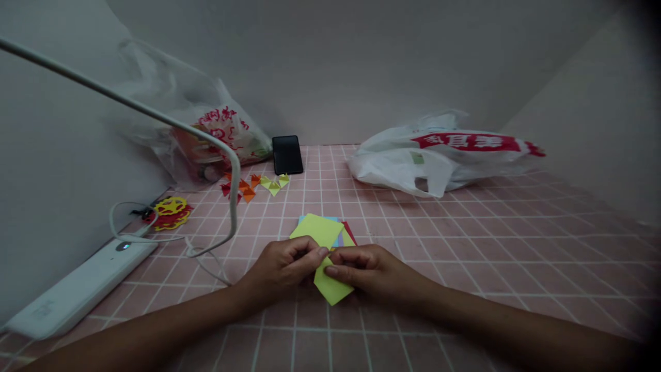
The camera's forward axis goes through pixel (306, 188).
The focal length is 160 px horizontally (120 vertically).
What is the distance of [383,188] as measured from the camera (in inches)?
14.77

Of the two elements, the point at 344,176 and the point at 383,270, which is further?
the point at 344,176

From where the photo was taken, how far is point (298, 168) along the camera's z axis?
431mm

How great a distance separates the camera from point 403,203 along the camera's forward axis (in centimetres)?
33.5

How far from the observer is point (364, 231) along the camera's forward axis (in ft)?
0.942

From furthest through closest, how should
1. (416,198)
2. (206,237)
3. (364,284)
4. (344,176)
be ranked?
(344,176), (416,198), (206,237), (364,284)

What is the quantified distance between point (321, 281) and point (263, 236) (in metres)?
0.142

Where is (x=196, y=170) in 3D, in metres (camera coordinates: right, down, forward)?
(-0.255, -0.057, 0.374)

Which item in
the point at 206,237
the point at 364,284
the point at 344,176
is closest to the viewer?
the point at 364,284

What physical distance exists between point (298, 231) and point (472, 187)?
0.412 meters

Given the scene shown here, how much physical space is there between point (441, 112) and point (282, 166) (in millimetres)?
470

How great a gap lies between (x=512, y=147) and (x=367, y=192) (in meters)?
0.245

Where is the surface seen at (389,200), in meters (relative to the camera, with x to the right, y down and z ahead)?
(0.180, 0.031, 0.343)

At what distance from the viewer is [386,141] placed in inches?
15.39

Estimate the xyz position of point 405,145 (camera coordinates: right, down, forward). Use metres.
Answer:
(0.228, -0.133, 0.368)

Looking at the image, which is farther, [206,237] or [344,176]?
[344,176]

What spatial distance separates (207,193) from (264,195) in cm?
14.7

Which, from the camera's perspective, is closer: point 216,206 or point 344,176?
point 216,206

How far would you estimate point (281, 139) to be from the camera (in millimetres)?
476

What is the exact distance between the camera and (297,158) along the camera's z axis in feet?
1.462

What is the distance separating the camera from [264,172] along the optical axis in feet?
1.479

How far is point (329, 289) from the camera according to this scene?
0.189 metres

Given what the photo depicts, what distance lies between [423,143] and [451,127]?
197 millimetres
